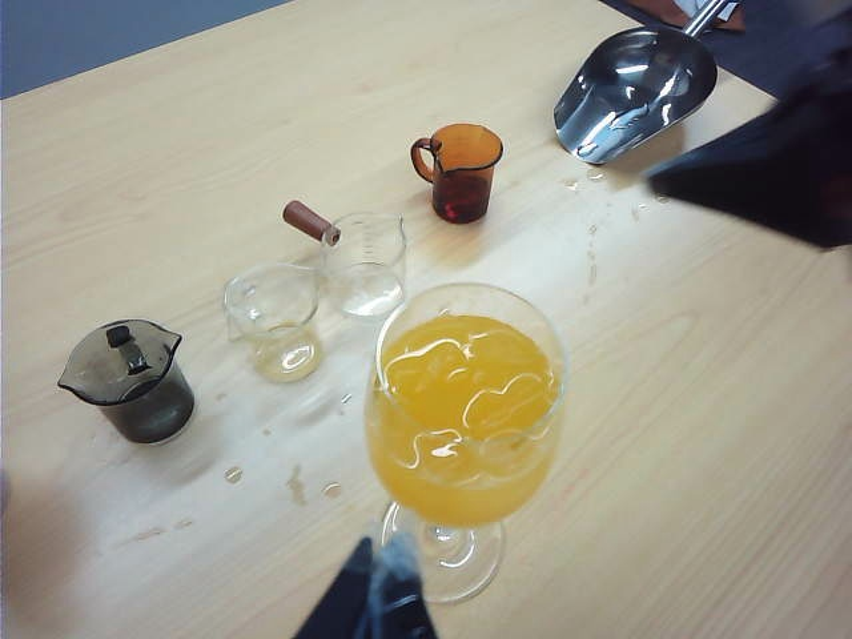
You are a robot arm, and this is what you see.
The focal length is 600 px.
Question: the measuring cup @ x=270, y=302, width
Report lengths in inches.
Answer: around 2.3 inches

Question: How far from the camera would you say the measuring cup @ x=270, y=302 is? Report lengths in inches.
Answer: around 18.1 inches

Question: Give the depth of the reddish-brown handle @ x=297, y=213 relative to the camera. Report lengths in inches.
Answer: around 18.0 inches

